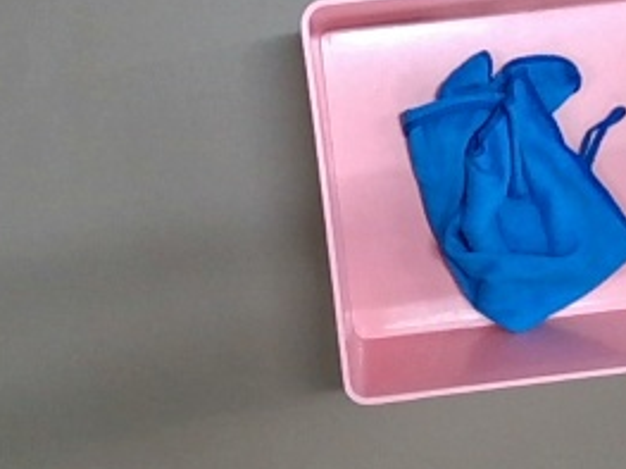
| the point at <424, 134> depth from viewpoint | 61.7 centimetres |
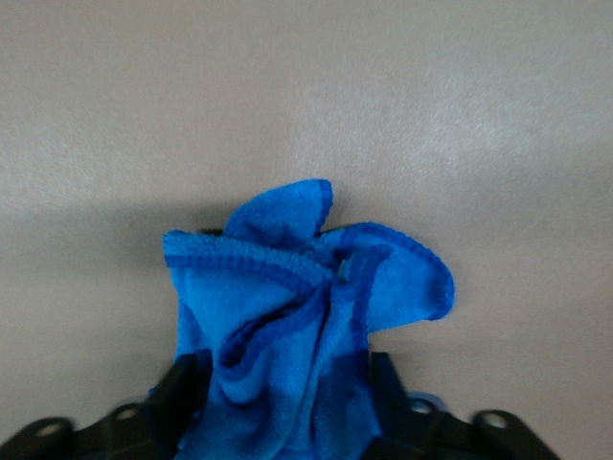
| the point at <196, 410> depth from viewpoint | 14.3 centimetres |
